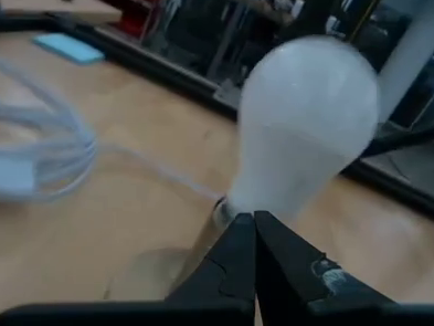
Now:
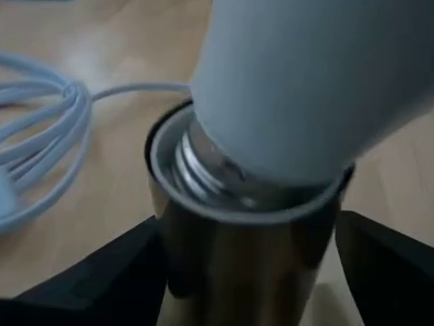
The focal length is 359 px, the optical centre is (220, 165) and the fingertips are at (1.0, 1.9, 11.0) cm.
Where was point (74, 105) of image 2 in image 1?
[90, 146]
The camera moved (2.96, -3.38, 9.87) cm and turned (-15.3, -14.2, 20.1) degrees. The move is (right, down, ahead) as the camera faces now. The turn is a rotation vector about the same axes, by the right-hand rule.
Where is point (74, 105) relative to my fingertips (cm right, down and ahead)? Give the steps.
In image 1: (90, 146)
Lens distortion: small
With the camera's turn undone = (90, 146) rotated by (15.3, 14.2, -20.1) degrees = (165, 82)
Shift in x = 165 - 74 = 91 px
Pixels from centre = 165 - 220 = -55 px
Depth = (focal length × move right - pixels from centre × move ahead) / shift = (359 × 2.96 - (-55) × 9.87) / 91 = (1062.64 - (-542.85)) / 91 = 1605.49 / 91 = 17.6 cm
Right of the camera = (x - centre x) × depth / focal length = (74 - 220) × 17.6 / 359 = -7.2 cm
Down from the camera = (y - centre y) × depth / focal length = (105 - 165) × 17.6 / 359 = -2.9 cm
From the fingertips = (right, down, depth) - fingertips = (-7.2, -2.9, 17.6) - (1.0, 1.9, 11.0) = (-8.2, -4.8, 6.6) cm
Is that point where the fingertips would close? no
